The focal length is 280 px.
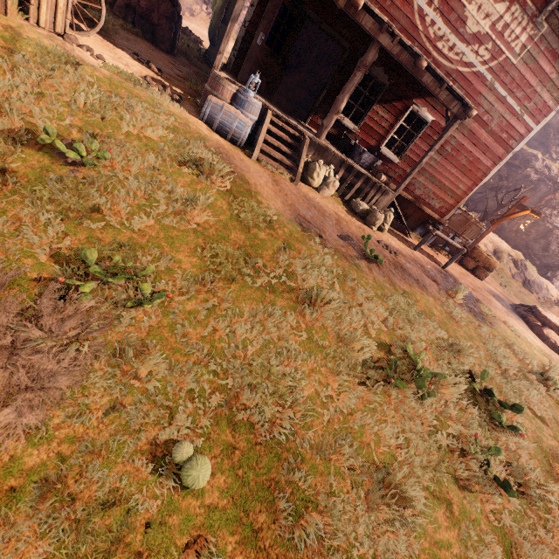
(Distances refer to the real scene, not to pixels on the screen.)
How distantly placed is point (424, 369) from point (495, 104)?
10.2m

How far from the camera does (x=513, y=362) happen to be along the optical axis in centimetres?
619

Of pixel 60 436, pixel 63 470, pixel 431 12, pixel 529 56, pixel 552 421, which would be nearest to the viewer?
pixel 63 470

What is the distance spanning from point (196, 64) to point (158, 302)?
41.0ft

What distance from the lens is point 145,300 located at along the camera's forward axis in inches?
114

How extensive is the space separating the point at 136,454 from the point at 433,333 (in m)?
5.22

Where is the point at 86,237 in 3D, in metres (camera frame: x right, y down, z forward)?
(-2.12, -0.47, 3.08)

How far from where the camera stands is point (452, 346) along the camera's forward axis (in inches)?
210

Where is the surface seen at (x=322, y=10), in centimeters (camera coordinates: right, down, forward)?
(117, -731, 758)

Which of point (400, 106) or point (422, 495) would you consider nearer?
point (422, 495)

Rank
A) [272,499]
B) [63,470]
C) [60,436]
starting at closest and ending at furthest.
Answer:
[63,470] < [60,436] < [272,499]

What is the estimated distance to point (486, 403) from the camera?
463cm

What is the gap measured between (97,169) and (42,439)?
2970mm

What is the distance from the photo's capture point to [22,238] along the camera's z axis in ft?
9.05

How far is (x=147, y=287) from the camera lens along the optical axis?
2.97m

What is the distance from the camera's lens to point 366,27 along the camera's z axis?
6.30m

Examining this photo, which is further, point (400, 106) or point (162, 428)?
point (400, 106)

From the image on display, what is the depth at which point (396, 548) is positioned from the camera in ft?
8.45

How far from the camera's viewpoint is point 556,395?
20.7 feet

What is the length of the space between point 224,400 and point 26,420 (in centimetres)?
143

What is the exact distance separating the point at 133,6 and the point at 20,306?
1146 cm

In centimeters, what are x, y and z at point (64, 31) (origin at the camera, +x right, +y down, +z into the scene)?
(-388, -448, 504)
